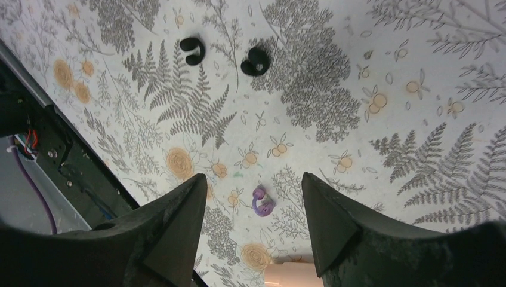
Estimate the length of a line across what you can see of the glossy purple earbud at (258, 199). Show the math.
Physical size ≈ 2.9 cm
Edge pixels: (253, 190), (268, 214)
Size in pixels = √((268 − 253)² + (214 − 190)²) = 28 px
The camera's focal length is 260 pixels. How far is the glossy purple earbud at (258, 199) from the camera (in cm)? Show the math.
Distance from the camera = focal length × physical size ÷ size in pixels = 260 × 2.9 ÷ 28 = 26.9 cm
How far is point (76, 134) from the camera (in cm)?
38.8
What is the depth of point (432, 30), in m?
0.180
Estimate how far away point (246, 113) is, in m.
0.259
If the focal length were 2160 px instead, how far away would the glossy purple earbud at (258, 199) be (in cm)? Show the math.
Distance from the camera = focal length × physical size ÷ size in pixels = 2160 × 2.9 ÷ 28 = 223.7 cm
